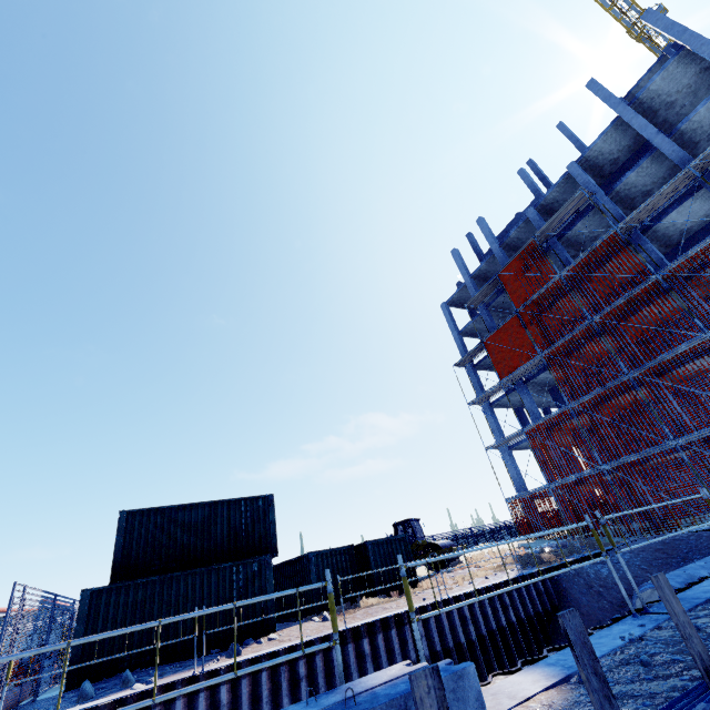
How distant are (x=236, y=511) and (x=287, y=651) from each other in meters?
6.84

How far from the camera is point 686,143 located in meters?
21.9

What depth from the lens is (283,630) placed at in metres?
12.8

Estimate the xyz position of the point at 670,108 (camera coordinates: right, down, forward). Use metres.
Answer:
(21.37, -16.71, 24.03)

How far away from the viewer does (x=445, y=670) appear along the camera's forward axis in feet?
9.68

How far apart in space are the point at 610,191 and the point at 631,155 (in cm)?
567

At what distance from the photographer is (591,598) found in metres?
13.7

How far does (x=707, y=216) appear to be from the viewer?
21891mm

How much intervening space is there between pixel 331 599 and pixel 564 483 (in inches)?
968

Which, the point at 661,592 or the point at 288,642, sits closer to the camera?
the point at 661,592

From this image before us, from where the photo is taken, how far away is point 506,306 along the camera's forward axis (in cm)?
3328

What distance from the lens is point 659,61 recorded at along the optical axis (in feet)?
95.3

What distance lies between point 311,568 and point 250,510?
3.88 m

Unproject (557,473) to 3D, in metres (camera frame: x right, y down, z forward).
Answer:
(14.31, 8.35, 25.09)

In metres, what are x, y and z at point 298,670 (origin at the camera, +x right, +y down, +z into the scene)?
(-1.51, 8.53, 9.59)

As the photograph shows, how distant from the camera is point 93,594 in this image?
1145 centimetres

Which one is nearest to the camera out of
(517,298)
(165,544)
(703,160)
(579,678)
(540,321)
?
(579,678)

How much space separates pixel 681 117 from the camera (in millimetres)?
24750

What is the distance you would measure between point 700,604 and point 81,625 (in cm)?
1540

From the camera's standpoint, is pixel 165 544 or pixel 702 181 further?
pixel 702 181

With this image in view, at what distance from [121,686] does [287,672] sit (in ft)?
14.4

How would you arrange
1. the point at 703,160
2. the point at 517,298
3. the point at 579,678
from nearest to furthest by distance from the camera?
the point at 579,678 < the point at 703,160 < the point at 517,298

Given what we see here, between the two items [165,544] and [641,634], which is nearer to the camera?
[641,634]
